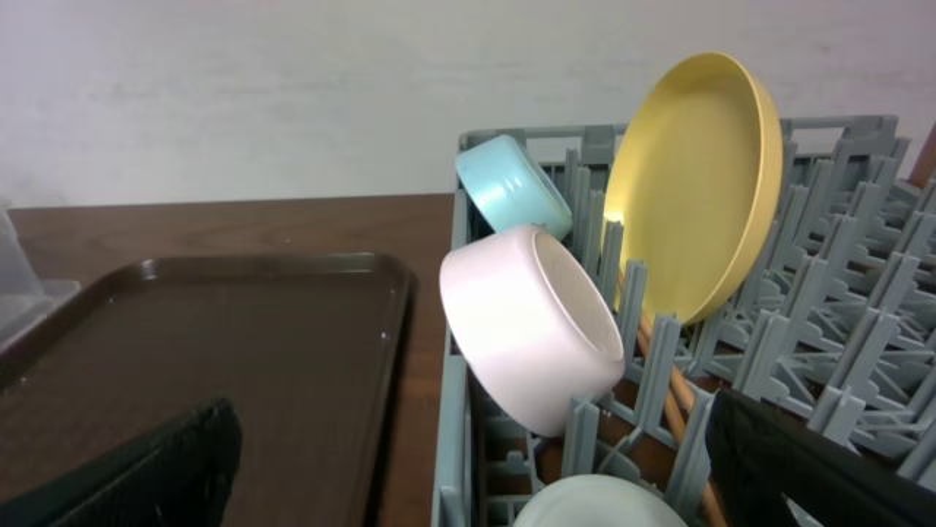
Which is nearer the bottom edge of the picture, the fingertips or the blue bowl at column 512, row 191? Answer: the fingertips
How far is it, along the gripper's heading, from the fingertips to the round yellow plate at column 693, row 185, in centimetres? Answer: 25.0 cm
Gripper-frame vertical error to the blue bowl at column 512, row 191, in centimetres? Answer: 3.1 cm down
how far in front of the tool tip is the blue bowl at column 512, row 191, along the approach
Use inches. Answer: 11.1 in
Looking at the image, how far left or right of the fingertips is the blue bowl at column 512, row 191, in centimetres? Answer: 3.6 cm right
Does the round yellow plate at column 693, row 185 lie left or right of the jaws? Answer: right
